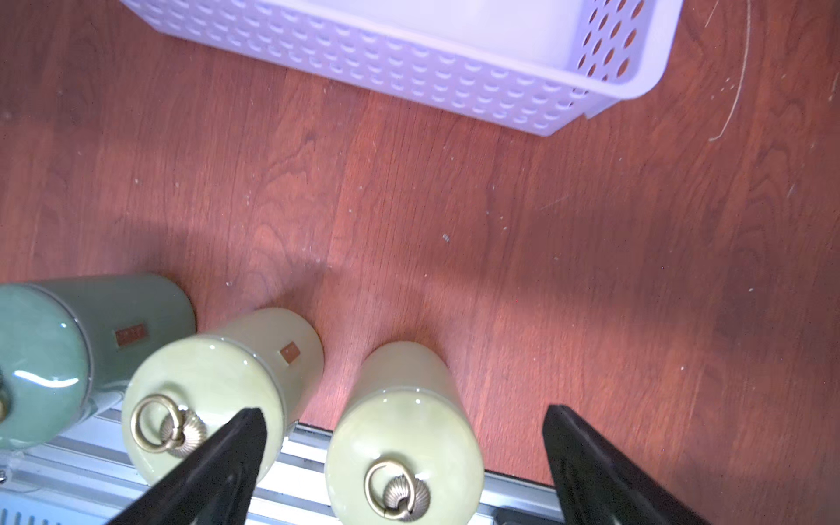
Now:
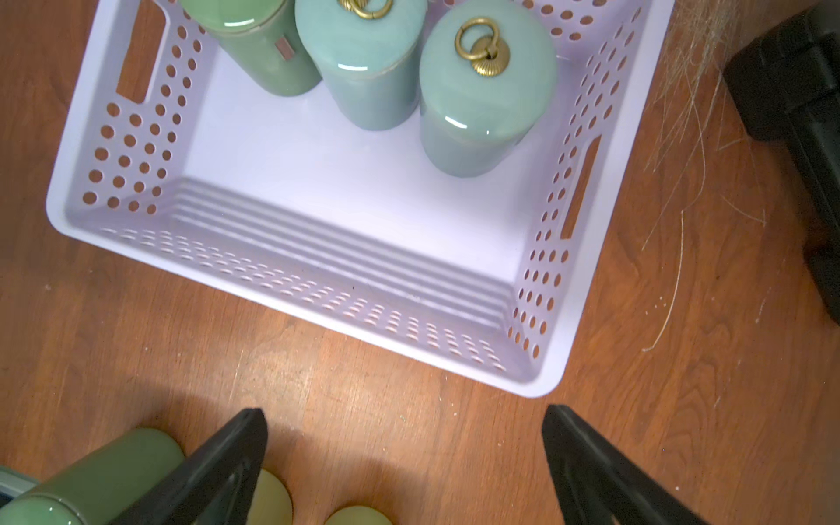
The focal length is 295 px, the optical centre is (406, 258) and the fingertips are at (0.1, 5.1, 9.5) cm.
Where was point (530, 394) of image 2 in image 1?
[626, 95]
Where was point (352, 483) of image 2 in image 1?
[391, 317]
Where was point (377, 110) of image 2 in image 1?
out of view
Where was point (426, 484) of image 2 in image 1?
[476, 309]
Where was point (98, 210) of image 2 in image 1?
out of view
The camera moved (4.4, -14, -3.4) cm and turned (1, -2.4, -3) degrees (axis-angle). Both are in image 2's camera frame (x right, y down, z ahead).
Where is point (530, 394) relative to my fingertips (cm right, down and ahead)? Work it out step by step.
In image 1: (626, 95)
Lens distortion: small
Without the rotation = (626, 95) rotated by (-1, 2.4, 3) degrees = (652, 109)
Parallax in y = 109 - 394 = -285 px
Pixels from centre = 109 - 258 = -149 px
Depth = (focal length * move down - pixels from centre * move ahead) / parallax = (295 * (-14) - (-149) * (-3.4)) / (-285) = (-4130 - 506.6) / (-285) = -4636.6 / (-285) = 16.3 cm
Right of the camera: about 6.9 cm
Down from the camera: about 7.1 cm
From the fingertips = (right, down, depth) - fingertips = (6.9, 7.1, 16.3) - (0.1, 5.1, 9.5) = (6.8, 2.0, 6.8) cm
Between the fingers? no
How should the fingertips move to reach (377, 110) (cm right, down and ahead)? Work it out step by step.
In image 1: out of view, so can't triangulate
Depth: about 22.0 cm
Right of the camera: about -2.1 cm
Down from the camera: about -10.3 cm
From the fingertips = (right, down, depth) - fingertips = (-2.1, -10.3, 22.0) - (0.1, 5.1, 9.5) = (-2.2, -15.4, 12.5) cm
Between the fingers? no
